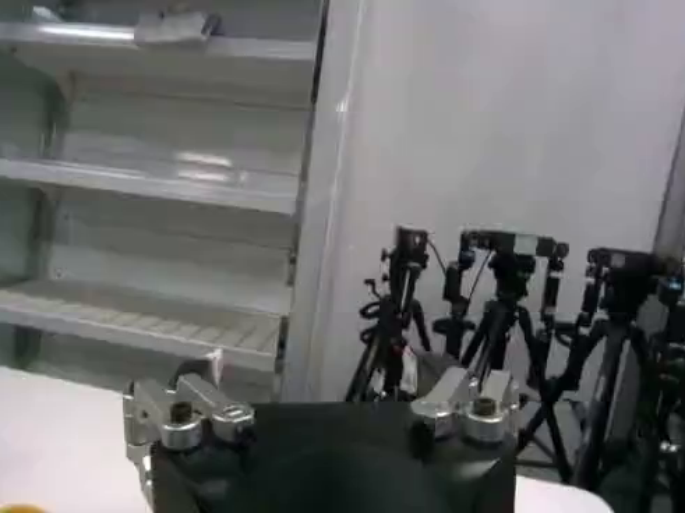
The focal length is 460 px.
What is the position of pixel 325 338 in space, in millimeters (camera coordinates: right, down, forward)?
(-60, 275, 1558)

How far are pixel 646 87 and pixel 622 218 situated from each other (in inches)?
16.26

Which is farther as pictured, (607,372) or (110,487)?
(607,372)

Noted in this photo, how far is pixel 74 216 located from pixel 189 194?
674mm

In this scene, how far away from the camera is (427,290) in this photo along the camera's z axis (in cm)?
153.9

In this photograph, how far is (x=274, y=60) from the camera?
105.5 centimetres

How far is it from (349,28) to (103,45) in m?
0.735

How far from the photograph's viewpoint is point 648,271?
1.087m

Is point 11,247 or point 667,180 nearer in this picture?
point 11,247

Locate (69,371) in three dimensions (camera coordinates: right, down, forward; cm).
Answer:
(-90.1, 37.8, 143.9)

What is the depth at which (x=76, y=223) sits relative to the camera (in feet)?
4.768

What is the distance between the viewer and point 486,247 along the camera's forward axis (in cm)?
114.3

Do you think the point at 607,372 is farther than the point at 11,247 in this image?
No

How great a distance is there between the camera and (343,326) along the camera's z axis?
155.3cm

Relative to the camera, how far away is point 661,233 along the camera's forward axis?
1.523 m

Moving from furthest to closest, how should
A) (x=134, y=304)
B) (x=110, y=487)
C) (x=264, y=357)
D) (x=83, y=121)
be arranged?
(x=83, y=121), (x=134, y=304), (x=264, y=357), (x=110, y=487)

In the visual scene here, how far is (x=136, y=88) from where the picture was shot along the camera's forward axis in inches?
56.63

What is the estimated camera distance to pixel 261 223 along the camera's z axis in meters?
1.405

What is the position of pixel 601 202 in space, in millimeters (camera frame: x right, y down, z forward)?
(827, -171, 1543)

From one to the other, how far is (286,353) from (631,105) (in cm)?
135.8

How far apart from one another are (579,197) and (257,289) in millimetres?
1073

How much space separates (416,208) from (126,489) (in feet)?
4.244

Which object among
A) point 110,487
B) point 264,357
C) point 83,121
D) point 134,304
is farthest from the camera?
point 83,121
